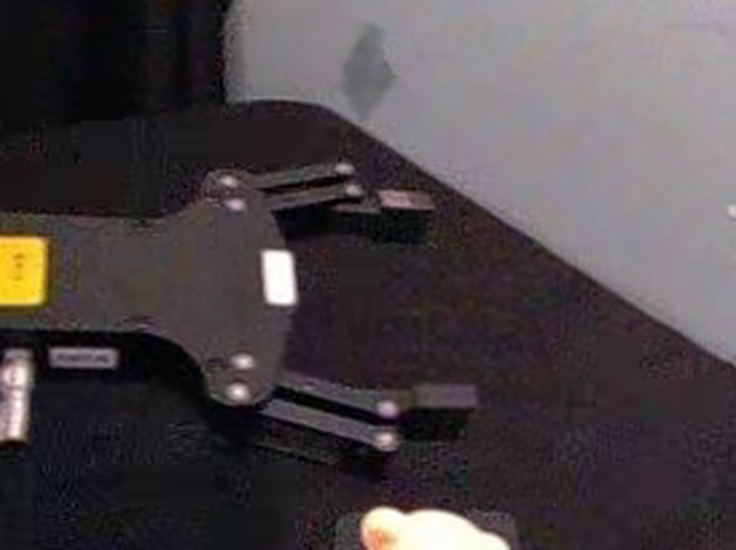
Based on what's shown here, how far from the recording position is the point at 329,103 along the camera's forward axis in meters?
0.842

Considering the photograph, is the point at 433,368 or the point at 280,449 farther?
the point at 433,368

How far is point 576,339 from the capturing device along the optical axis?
0.549 metres

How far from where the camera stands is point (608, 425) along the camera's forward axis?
1.588 ft

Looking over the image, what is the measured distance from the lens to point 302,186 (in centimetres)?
35.1

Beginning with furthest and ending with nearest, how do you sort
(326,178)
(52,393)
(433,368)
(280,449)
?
(433,368)
(52,393)
(326,178)
(280,449)

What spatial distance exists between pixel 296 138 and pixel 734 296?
35.9cm

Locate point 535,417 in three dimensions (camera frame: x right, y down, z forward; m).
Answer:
(0.077, 0.064, 0.488)

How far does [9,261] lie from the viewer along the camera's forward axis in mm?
301

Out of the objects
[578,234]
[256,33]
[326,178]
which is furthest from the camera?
[256,33]

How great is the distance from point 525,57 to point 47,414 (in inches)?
13.54

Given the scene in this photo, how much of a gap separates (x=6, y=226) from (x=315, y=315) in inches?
10.38

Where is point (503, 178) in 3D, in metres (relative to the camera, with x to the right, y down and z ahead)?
(0.086, -0.062, 0.672)

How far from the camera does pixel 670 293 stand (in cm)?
57.1

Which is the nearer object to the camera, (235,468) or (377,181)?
(235,468)

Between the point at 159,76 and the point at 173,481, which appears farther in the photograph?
the point at 159,76

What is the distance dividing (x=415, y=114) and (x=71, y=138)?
246 millimetres

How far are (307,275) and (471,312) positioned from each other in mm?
96

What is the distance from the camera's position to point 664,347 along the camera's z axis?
1.790 ft

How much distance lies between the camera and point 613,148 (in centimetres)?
58.3

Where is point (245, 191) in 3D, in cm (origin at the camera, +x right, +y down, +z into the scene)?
(-3.9, -2.7, 33.7)

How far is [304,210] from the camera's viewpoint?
13.64 inches

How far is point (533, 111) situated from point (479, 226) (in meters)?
0.079
